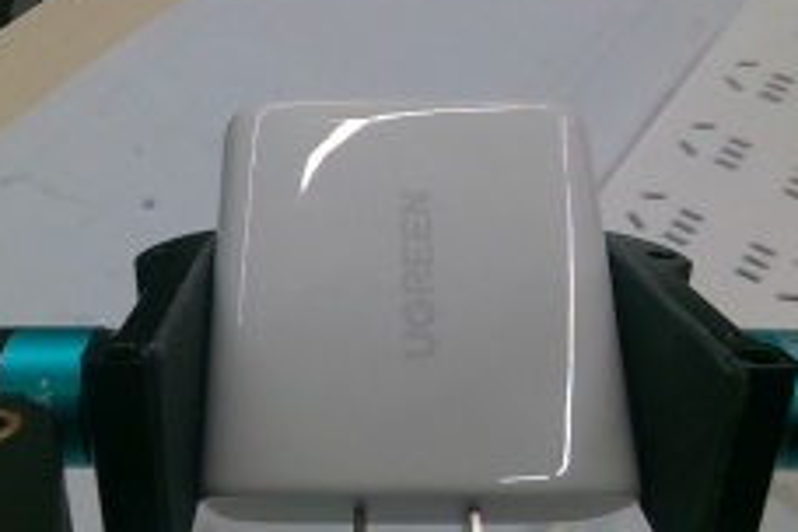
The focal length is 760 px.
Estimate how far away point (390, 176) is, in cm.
10.0
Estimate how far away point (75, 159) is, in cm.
34.2
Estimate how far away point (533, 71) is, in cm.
35.2
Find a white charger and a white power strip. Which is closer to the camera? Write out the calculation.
White charger: pixel (414, 379), depth ≈ 9.1 cm
White power strip: pixel (761, 183), depth ≈ 27.0 cm
Comparison: 9.1 < 27.0
Closer to the camera: white charger
